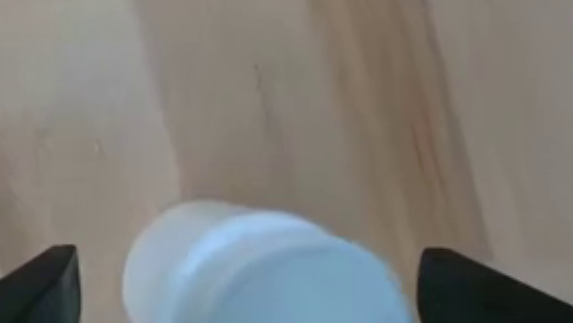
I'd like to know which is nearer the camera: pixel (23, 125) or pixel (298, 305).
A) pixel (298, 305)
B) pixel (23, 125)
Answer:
A
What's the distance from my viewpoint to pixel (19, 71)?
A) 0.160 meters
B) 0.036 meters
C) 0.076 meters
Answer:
A
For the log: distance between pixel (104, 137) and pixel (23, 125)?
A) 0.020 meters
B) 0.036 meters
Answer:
A
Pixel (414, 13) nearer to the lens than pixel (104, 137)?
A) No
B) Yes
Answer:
A
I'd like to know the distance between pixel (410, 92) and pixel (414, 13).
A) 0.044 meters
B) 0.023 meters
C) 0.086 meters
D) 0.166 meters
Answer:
B
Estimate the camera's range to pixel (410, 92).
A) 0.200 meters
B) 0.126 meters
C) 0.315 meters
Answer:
A
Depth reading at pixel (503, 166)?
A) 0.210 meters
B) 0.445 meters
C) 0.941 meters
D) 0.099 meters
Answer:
A
